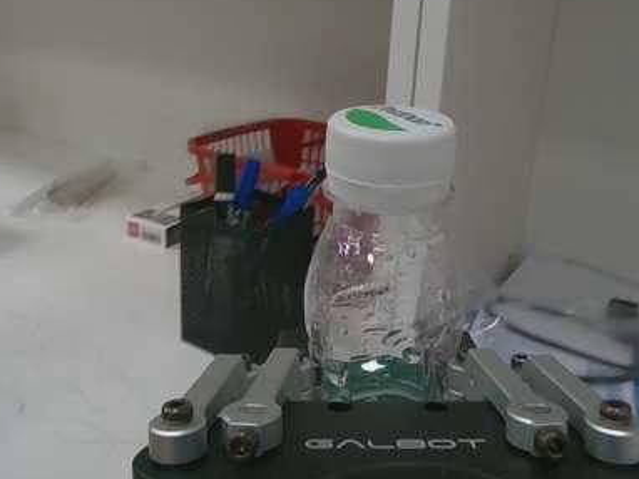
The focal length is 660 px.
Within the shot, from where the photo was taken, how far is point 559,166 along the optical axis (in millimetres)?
605

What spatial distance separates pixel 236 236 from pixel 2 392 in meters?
0.185

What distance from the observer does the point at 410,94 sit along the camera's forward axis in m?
0.406

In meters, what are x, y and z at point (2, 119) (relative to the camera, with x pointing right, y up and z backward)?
(-0.532, 0.202, -1.101)

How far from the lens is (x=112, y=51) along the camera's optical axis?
90.1cm

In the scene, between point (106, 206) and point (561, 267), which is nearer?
point (561, 267)

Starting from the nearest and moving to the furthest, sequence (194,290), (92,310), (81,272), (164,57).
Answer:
1. (194,290)
2. (92,310)
3. (81,272)
4. (164,57)

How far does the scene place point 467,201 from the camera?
1.583ft

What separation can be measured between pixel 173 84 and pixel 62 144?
0.877 ft

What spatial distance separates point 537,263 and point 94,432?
0.415 meters

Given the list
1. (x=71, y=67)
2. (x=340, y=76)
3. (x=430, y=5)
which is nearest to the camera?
(x=430, y=5)

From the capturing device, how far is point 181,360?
0.488 metres

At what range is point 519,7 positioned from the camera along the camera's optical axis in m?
0.475

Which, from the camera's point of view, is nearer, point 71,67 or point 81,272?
point 81,272

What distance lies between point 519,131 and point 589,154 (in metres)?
0.086

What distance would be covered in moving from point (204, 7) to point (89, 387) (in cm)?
50.7

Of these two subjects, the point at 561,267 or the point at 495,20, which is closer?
the point at 495,20

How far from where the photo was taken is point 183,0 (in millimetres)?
803

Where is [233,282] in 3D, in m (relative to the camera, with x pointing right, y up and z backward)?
(-0.059, -0.029, -0.460)

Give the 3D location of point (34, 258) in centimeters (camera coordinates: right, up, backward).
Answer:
(-27.2, -1.8, -63.6)

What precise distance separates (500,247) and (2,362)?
411 millimetres

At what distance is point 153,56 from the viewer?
2.819 ft

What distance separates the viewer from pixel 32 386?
17.86 inches
